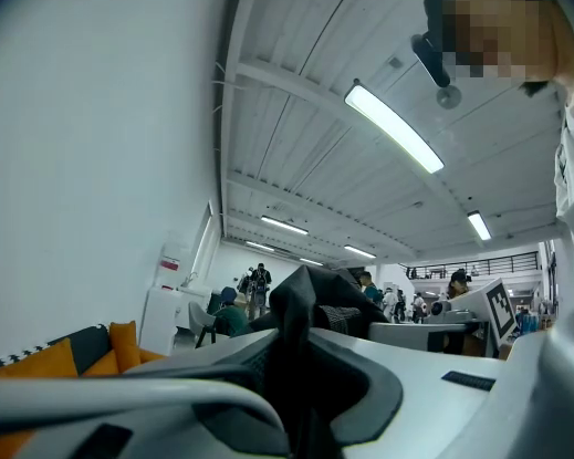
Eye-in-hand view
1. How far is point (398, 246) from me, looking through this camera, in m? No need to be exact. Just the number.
3.87
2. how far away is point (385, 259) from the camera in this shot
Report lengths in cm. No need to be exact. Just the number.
434
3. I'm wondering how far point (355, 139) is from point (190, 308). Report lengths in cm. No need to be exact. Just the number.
256
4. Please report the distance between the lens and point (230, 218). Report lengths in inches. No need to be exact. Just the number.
183
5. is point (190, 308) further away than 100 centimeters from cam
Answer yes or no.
yes
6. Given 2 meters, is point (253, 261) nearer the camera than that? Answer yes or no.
no
